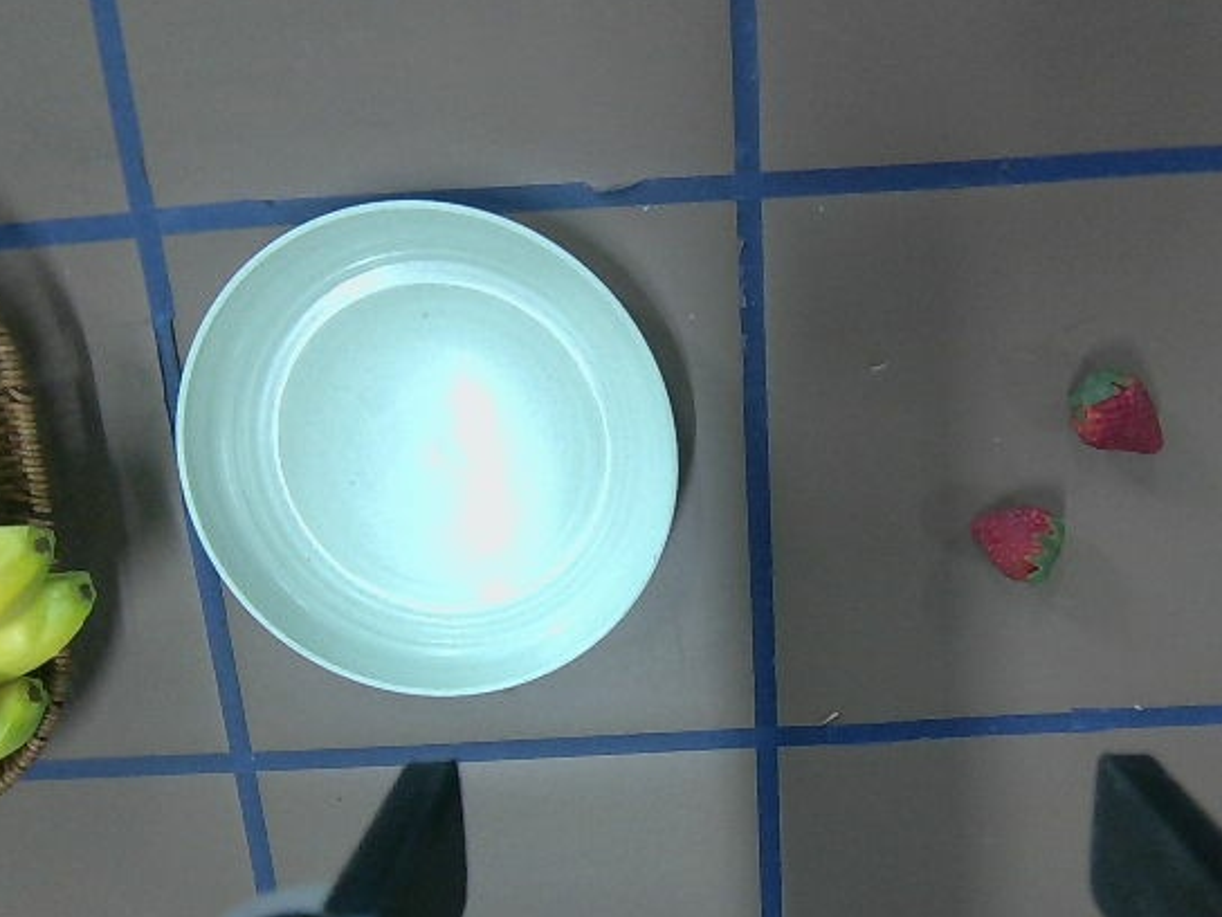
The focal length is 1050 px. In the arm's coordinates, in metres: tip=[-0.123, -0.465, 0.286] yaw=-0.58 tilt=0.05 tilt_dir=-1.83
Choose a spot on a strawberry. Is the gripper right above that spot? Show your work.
Strawberry: pixel (1115, 414)
Where the gripper would land: (733, 441)
Gap right in the image ≈ 0.147 m
Gap up in the image ≈ 0.014 m
Image right, in the arm's axes = (cos(yaw), sin(yaw)) = (cos(-0.58), sin(-0.58)) = (0.836, -0.548)
Image up, in the arm's axes = (-sin(yaw), cos(yaw)) = (0.548, 0.836)
Move = gap right · image right + gap up · image up = 0.147 · (0.836, -0.548) + 0.014 · (0.548, 0.836) = (0.131, -0.069) m
Target = tip + move = (-0.123, -0.465) + (0.131, -0.069) = (0.008, -0.534) m
Length of the move = √(0.131² + (-0.069)²) = 0.148 m
Lined up (within 0.02 m)? 0.148 ≥ 0.02, so no
